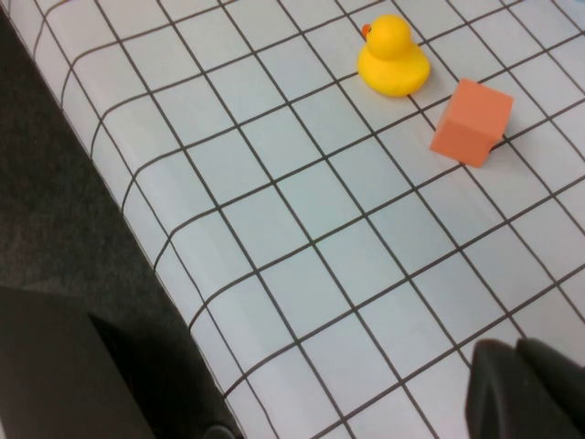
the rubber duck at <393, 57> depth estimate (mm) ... 377
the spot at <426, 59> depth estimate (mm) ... 391
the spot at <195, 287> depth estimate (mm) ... 345
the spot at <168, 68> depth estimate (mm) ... 391
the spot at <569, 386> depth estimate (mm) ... 92
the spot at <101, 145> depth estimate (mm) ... 386
